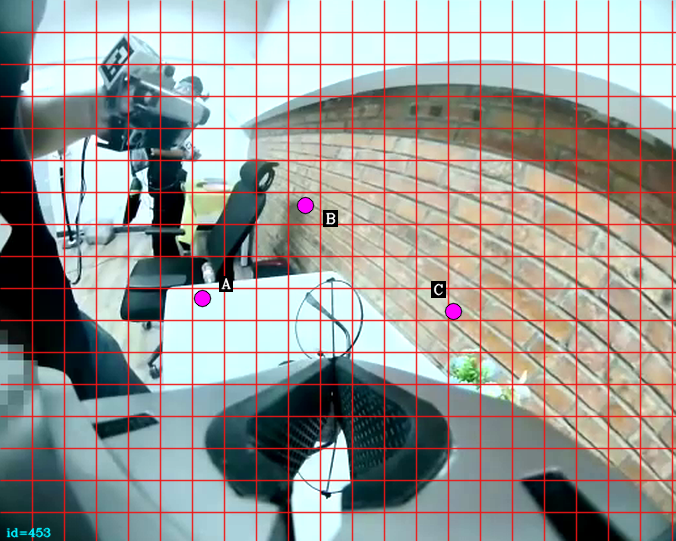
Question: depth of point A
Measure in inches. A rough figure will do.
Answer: 19 in

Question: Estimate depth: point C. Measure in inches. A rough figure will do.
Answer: 18 in

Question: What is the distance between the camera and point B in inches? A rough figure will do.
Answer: 39 in

